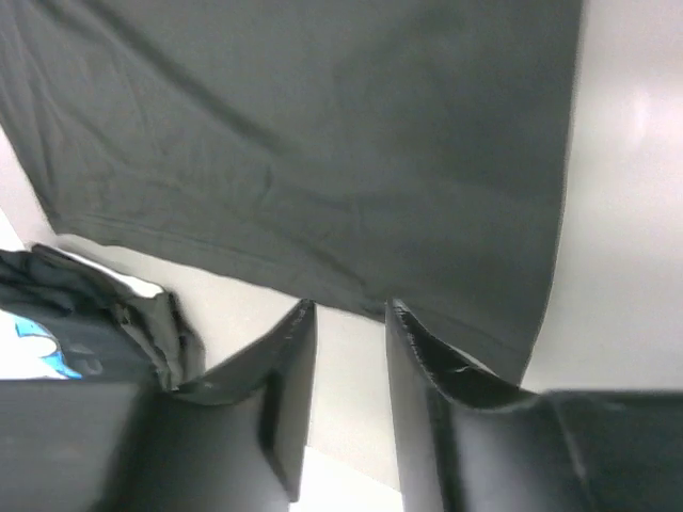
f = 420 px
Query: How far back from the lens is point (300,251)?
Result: 26.5 cm
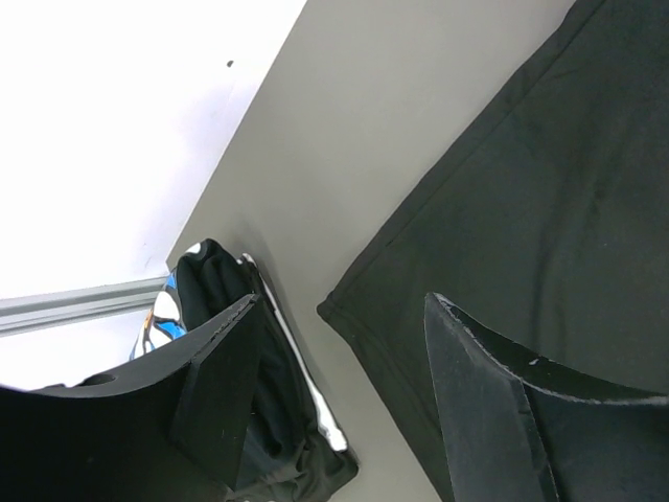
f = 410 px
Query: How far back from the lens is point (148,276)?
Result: 54.3 cm
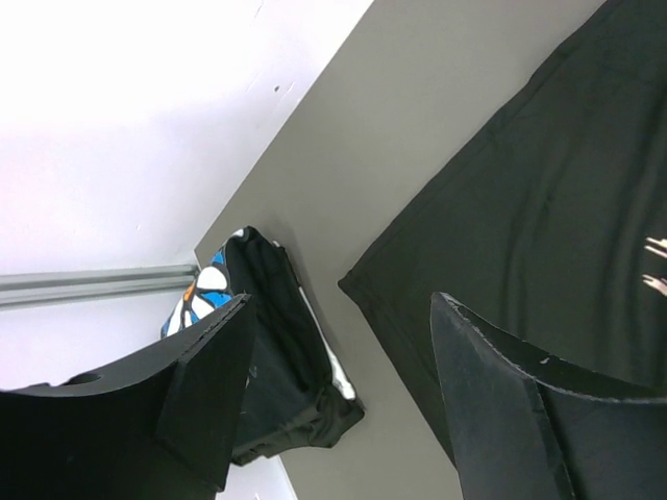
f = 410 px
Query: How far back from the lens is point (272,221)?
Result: 49.3 cm
